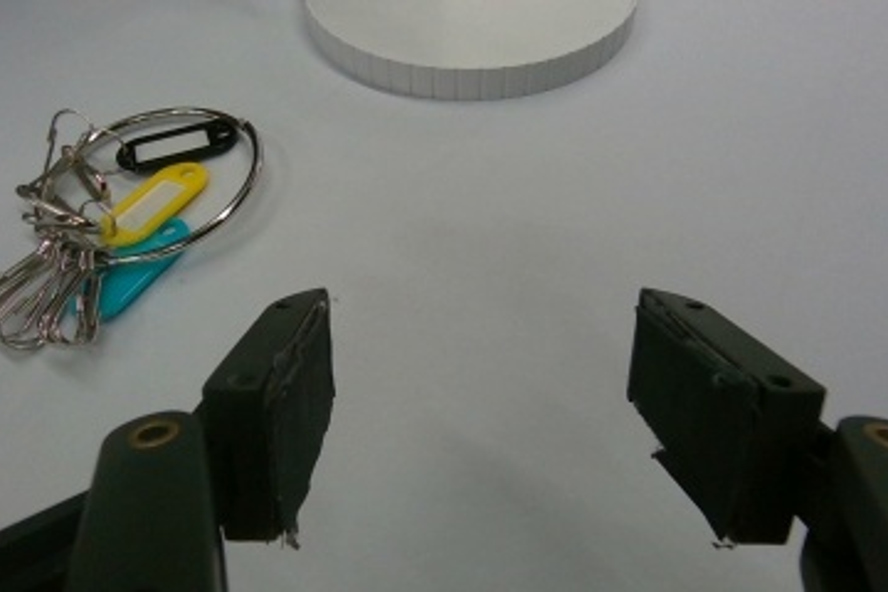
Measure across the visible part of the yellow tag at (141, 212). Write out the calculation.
Real size ~ 4.7 cm
Edges: (105, 243), (198, 166)
Size in the image = sqrt((198 - 105)**2 + (243 - 166)**2) = 121 px
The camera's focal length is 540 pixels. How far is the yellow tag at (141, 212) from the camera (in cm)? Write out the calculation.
Distance = focal length * real size / size in the image = 540 * 4.7 / 121 = 21.0 cm
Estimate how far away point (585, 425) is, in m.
0.15
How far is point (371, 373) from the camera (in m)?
0.17
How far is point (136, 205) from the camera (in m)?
0.20
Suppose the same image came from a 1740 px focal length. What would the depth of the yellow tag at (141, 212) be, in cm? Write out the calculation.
Distance = focal length * real size / size in the image = 1740 * 4.7 / 121 = 67.6 cm
